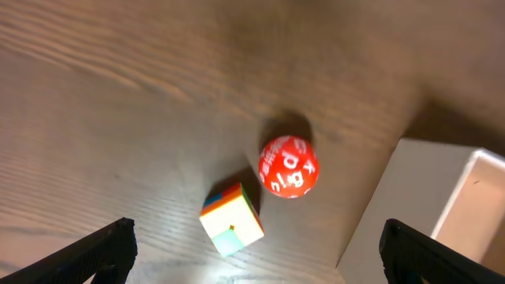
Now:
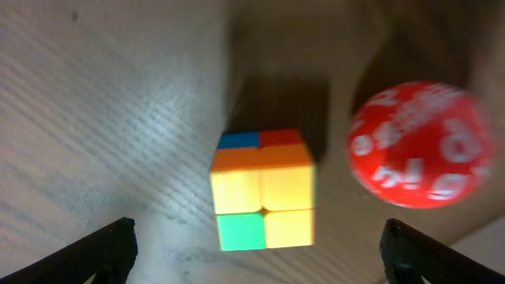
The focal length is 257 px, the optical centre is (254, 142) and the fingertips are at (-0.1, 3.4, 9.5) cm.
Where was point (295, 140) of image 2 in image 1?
[237, 188]
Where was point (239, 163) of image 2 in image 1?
[212, 207]
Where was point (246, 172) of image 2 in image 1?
[216, 209]
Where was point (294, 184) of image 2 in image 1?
[240, 206]
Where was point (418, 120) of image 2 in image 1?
[272, 156]
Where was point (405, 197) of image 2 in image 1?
[288, 192]
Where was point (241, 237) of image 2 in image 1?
[228, 245]
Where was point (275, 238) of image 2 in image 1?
[245, 239]
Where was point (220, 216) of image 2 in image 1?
[214, 239]
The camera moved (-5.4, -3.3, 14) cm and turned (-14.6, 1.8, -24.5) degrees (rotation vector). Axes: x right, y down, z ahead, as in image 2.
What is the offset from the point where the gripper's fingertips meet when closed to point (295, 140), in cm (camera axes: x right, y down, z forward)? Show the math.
Match in image 1: (237, 188)
Lens distortion: small
With the camera's turn undone = (237, 188) rotated by (14.6, -1.8, 24.5) degrees = (226, 111)
Shift in x = 226 - 295 = -69 px
Pixels from centre = 226 - 254 = -28 px
Depth = (focal length * move right - pixels from centre * move ahead) / shift = (257 * (-5.4) - (-28) * 14) / (-69) = (-1387.8 - (-392)) / (-69) = -995.8 / (-69) = 14.4 cm
Right of the camera = (x - centre x) * depth / focal length = (295 - 254) * 14.4 / 257 = 2.3 cm
Down from the camera = (y - centre y) * depth / focal length = (140 - 142) * 14.4 / 257 = -0.1 cm
Offset = (right, down, depth) - fingertips = (2.3, -0.1, 14.4) - (-0.1, 3.4, 9.5) = (2.4, -3.5, 4.9) cm
Between the fingers? no
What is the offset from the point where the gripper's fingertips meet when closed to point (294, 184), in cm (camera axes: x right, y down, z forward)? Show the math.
Match in image 1: (240, 206)
Lens distortion: small
With the camera's turn undone = (240, 206) rotated by (14.6, -1.8, 24.5) degrees = (221, 128)
Shift in x = 221 - 294 = -73 px
Pixels from centre = 221 - 254 = -33 px
Depth = (focal length * move right - pixels from centre * move ahead) / shift = (257 * (-5.4) - (-33) * 14) / (-73) = (-1387.8 - (-462)) / (-73) = -925.8 / (-73) = 12.7 cm
Right of the camera = (x - centre x) * depth / focal length = (294 - 254) * 12.7 / 257 = 2.0 cm
Down from the camera = (y - centre y) * depth / focal length = (184 - 142) * 12.7 / 257 = 2.1 cm
Offset = (right, down, depth) - fingertips = (2.0, 2.1, 12.7) - (-0.1, 3.4, 9.5) = (2.1, -1.3, 3.2) cm
Between the fingers? no
